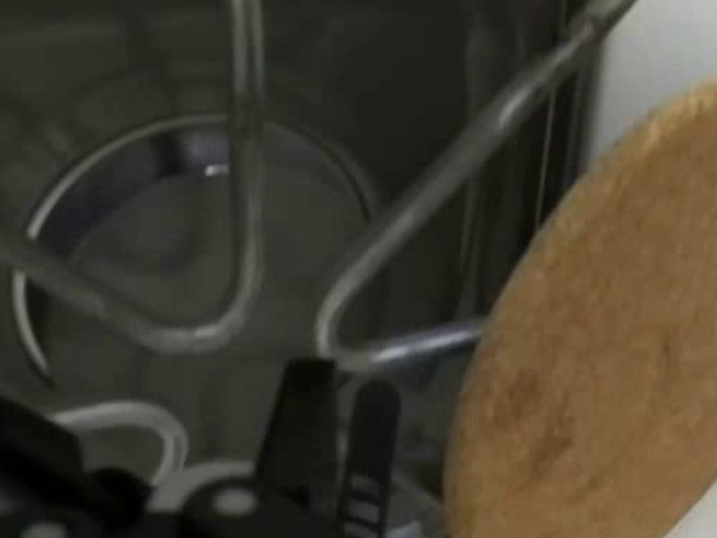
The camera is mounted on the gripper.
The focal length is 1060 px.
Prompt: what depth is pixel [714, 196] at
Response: Looks like 28.3 cm.

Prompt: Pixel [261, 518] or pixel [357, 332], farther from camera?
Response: It would be pixel [357, 332].

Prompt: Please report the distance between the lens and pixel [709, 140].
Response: That's 26.9 cm.

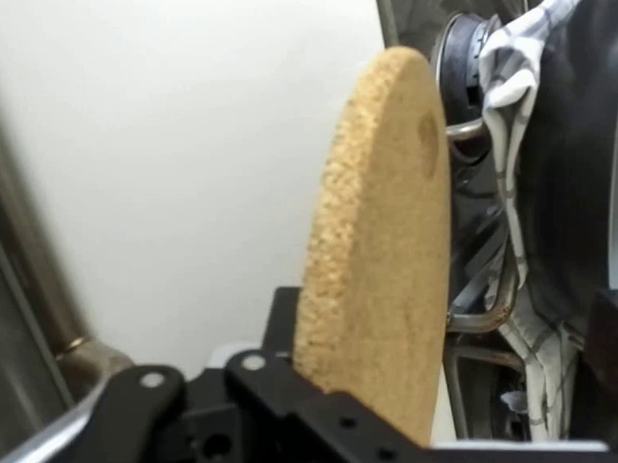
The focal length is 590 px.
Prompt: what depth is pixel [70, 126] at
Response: Looks like 14.3 cm.

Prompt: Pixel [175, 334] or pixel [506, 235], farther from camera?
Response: It would be pixel [506, 235].

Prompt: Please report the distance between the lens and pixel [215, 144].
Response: That's 17.9 cm.

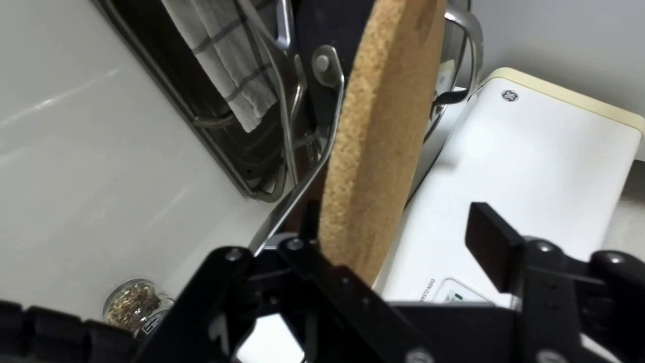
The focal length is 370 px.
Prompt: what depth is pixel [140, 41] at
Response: Looks like 23.9 cm.

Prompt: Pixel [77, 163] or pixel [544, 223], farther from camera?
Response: It would be pixel [544, 223].

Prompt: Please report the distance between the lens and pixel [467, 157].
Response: That's 37.2 cm.

